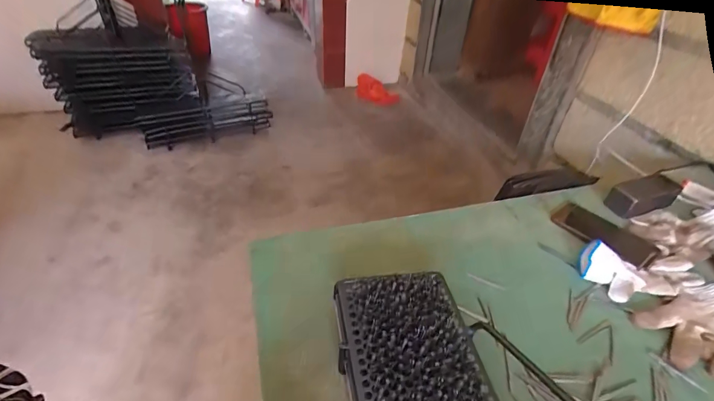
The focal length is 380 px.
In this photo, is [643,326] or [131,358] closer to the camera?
[643,326]

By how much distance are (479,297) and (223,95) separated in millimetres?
1972

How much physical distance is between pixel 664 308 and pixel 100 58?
7.846 ft

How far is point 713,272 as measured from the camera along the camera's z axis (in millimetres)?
618

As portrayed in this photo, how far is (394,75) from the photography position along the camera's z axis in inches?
98.35

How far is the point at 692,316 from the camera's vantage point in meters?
0.549

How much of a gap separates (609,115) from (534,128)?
0.293 m

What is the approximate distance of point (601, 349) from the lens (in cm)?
50.5

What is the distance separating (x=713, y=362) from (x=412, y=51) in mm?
2087

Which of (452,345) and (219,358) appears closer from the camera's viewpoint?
(452,345)

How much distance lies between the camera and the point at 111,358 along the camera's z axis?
113.0 centimetres

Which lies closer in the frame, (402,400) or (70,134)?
(402,400)

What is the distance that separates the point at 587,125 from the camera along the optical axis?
1267 millimetres

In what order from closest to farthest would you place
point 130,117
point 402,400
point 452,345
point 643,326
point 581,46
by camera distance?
1. point 402,400
2. point 452,345
3. point 643,326
4. point 581,46
5. point 130,117

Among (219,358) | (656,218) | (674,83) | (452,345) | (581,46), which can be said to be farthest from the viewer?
(581,46)

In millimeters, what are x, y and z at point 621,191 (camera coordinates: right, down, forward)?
(491, -16, 697)

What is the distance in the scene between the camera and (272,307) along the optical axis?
515 mm

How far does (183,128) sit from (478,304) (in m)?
1.850

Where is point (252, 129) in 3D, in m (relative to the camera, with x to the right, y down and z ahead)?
(-0.620, -0.422, 2.233)

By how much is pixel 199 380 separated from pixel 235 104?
4.804 feet

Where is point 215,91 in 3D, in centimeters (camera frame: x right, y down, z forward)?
(-79.8, -61.7, 212.2)

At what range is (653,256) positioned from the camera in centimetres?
62.8

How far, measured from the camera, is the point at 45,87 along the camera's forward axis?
6.335 ft
